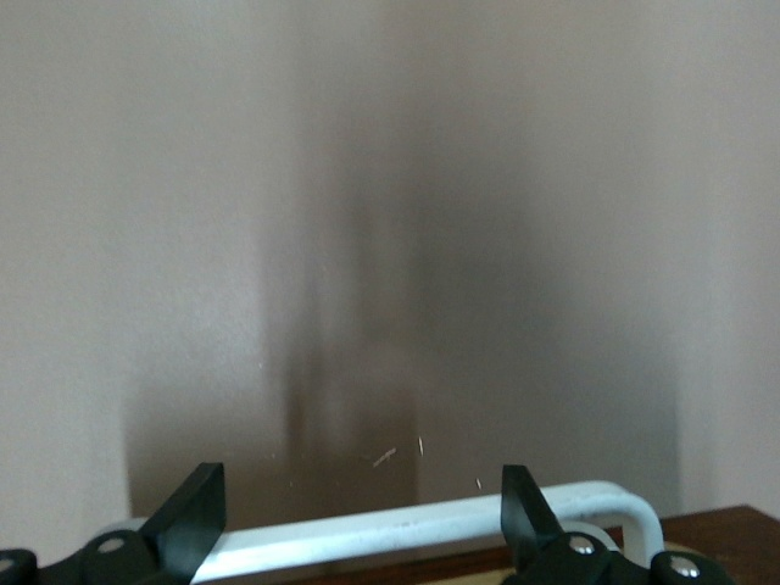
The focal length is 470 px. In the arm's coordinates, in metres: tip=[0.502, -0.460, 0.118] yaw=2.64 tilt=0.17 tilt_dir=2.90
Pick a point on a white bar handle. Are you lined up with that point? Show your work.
White bar handle: at (402, 525)
Going straight down, the gripper lands at: (343, 389)
Error right in the picture ≈ 0.011 m
Error up in the picture ≈ -0.012 m
Picture right, in the arm's axes = (cos(yaw), sin(yaw)) = (cos(2.64), sin(2.64)) = (-0.877, 0.481)
Picture up, in the arm's axes = (-sin(yaw), cos(yaw)) = (-0.481, -0.877)
Move = error right × picture right + error up × picture up = 0.011 × (-0.877, 0.481) + (-0.012) × (-0.481, -0.877) = (-0.004, 0.016) m
Target = tip + move = (0.502, -0.460) + (-0.004, 0.016) = (0.498, -0.444) m
Length of the move = √((-0.004)² + 0.016²) = 0.016 m
Lined up (within 0.02 m)? 0.016 < 0.02, so yes
